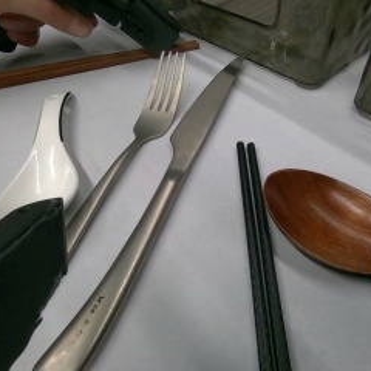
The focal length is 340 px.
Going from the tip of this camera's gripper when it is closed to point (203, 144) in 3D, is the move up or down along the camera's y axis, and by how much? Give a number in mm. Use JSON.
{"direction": "up", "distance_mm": 33}

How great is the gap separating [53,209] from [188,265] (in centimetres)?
8.3

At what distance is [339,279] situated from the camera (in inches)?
5.44

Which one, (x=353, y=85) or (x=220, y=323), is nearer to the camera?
(x=220, y=323)

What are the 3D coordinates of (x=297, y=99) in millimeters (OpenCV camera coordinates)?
(72, -55, 215)

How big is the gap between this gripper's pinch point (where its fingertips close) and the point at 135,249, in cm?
5.6

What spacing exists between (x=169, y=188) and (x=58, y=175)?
60mm

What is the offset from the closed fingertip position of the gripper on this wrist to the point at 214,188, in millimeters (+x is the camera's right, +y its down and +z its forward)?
(6, -7, 65)

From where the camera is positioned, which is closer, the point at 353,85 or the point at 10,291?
the point at 10,291

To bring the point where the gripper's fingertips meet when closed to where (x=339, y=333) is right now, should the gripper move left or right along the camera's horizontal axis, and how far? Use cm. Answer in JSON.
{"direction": "right", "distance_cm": 4.9}

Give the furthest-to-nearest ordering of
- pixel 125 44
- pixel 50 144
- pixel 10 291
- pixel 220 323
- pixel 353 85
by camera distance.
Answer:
pixel 125 44 → pixel 353 85 → pixel 50 144 → pixel 220 323 → pixel 10 291

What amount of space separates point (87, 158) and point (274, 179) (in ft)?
0.368

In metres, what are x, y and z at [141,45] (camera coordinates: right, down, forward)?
(-0.034, -0.107, 0.256)

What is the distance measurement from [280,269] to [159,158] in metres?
0.092

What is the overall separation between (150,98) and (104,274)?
5.04 inches

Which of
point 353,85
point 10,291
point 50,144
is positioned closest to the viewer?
point 10,291

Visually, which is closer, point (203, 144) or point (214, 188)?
point (214, 188)

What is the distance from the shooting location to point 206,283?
5.65 inches

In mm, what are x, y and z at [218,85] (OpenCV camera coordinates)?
(22, -67, 224)

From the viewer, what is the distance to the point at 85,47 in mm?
296

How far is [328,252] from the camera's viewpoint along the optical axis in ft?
0.456

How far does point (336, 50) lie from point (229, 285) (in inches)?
6.34

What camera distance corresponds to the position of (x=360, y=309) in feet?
0.424

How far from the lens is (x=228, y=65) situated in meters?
0.237

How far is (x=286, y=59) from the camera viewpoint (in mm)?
219

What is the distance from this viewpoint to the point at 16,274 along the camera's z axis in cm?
6.5

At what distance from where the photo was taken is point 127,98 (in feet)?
0.782
